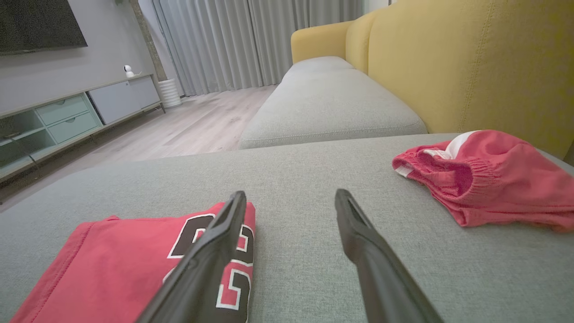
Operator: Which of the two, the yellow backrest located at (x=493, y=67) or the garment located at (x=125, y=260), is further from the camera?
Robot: yellow backrest
